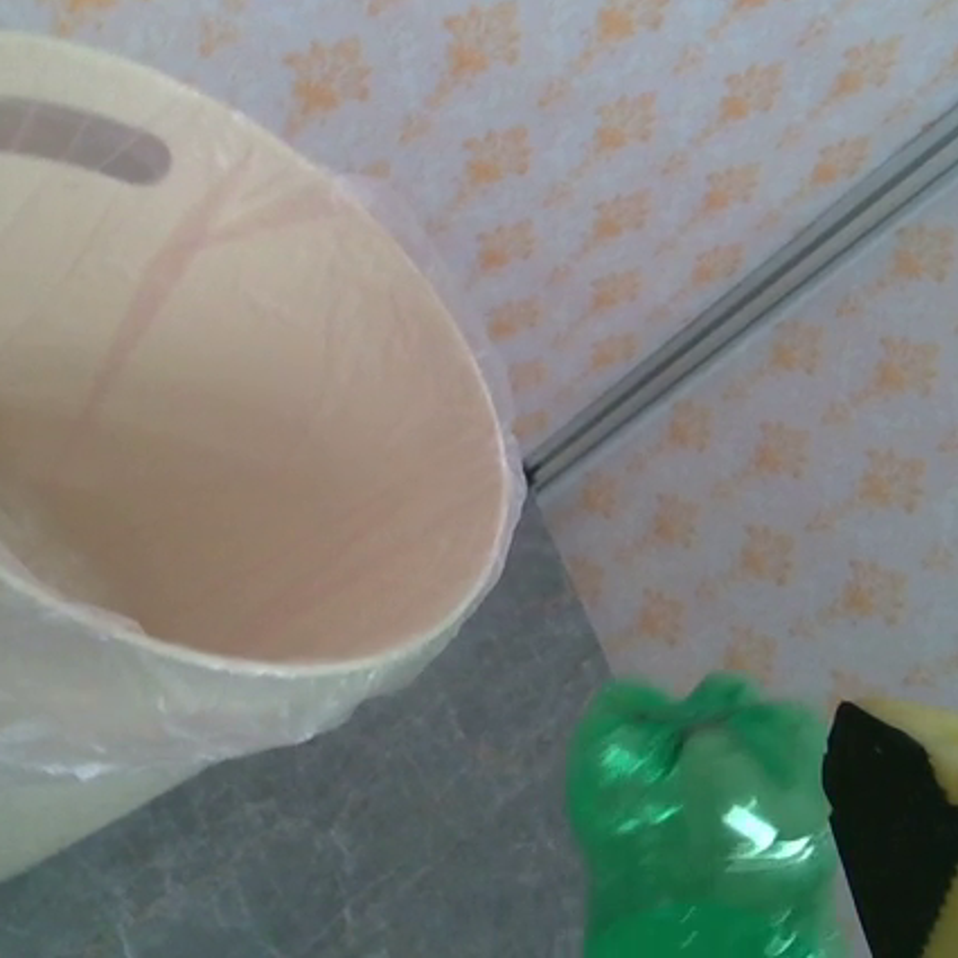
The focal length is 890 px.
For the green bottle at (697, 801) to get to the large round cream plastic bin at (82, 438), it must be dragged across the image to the left.
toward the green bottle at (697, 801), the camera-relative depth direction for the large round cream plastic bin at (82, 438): closer
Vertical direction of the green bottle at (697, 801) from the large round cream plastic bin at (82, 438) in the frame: down
